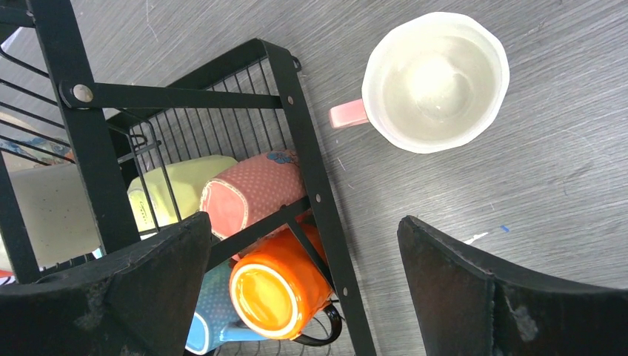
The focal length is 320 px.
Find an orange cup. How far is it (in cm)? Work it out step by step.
Position in the image: (280, 288)
Endpoints: (249, 325), (321, 274)
Span in pixels = sqrt((321 - 249)^2 + (325 - 274)^2) = 88 px
Actual span ≈ 8.2 cm
Distance = focal length * actual span / span in pixels = 320 * 8.2 / 88 = 29.8 cm
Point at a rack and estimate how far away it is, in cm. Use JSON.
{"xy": [264, 122], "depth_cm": 37.7}
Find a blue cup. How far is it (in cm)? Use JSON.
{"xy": [216, 328], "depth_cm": 30.1}
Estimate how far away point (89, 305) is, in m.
0.067
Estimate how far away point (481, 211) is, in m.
0.295
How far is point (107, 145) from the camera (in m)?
0.150
